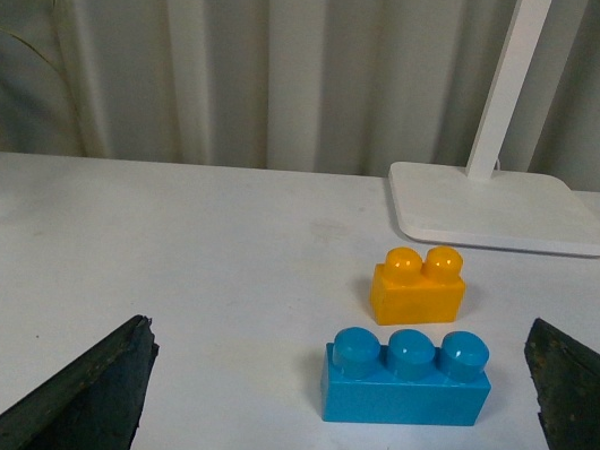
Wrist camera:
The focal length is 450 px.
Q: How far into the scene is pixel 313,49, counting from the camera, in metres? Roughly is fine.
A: 0.57 metres
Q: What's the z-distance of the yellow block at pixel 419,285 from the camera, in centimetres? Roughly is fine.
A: 34 centimetres
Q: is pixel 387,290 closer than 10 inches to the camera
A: no
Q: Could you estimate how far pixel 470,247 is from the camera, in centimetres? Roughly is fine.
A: 47 centimetres
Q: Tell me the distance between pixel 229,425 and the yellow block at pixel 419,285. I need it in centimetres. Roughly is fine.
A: 17 centimetres
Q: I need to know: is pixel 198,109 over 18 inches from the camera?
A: yes
